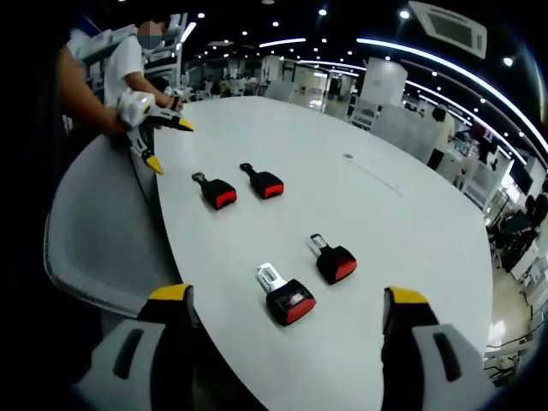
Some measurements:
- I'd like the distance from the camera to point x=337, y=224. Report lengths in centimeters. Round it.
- approx. 39 cm
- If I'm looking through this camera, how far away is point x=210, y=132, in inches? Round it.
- approx. 34 in
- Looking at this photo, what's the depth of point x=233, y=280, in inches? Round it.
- approx. 10 in
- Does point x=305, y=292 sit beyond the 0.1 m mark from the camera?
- yes
